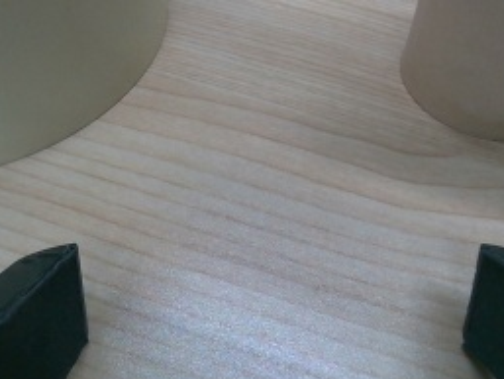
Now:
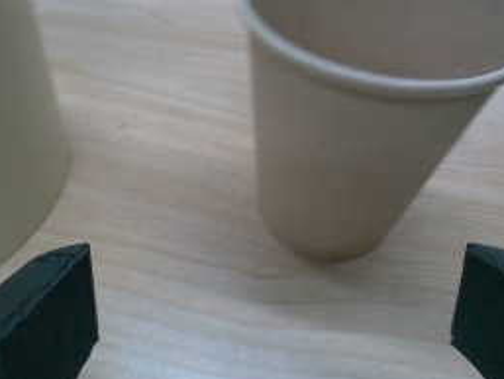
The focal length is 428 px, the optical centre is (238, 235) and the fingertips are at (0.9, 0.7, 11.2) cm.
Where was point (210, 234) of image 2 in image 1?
[344, 102]
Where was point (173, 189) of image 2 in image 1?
[295, 49]
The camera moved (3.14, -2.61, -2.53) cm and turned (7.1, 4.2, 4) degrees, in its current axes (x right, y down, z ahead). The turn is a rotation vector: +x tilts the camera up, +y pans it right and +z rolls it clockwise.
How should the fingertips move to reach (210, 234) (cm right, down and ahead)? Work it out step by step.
Same point in image 1: (344, 102)
Lens distortion: small
With the camera's turn undone = (344, 102) rotated by (-7.1, -4.2, -4) degrees = (301, 154)
Shift in x = 301 - 210 = 91 px
Pixels from centre = 301 - 238 = 63 px
Depth = (focal length · move right - pixels from centre · move ahead) / shift = (428 · 3.14 - 63 · (-2.53)) / 91 = (1343.92 - (-159.39)) / 91 = 1503.31 / 91 = 16.5 cm
Right of the camera = (x - centre x) · depth / focal length = (210 - 238) · 16.5 / 428 = -1.1 cm
Down from the camera = (y - centre y) · depth / focal length = (234 - 235) · 16.5 / 428 = 0.0 cm
Offset = (right, down, depth) - fingertips = (-1.1, 0.0, 16.5) - (0.9, 0.7, 11.2) = (-2.0, -0.7, 5.3) cm
Between the fingers? no
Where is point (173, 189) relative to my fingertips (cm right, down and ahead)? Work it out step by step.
Same point in image 1: (295, 49)
Lens distortion: small
With the camera's turn undone = (295, 49) rotated by (-7.1, -4.2, -4) degrees = (251, 108)
Shift in y = 108 - 189 = -81 px
Pixels from centre = 108 - 235 = -127 px
Depth = (focal length · move down - pixels from centre · move ahead) / shift = (428 · (-2.61) - (-127) · (-2.53)) / (-81) = (-1117.08 - 321.31) / (-81) = -1438.39 / (-81) = 17.8 cm
Right of the camera = (x - centre x) · depth / focal length = (173 - 238) · 17.8 / 428 = -2.7 cm
Down from the camera = (y - centre y) · depth / focal length = (189 - 235) · 17.8 / 428 = -1.9 cm
Offset = (right, down, depth) - fingertips = (-2.7, -1.9, 17.8) - (0.9, 0.7, 11.2) = (-3.6, -2.6, 6.6) cm
Between the fingers? no
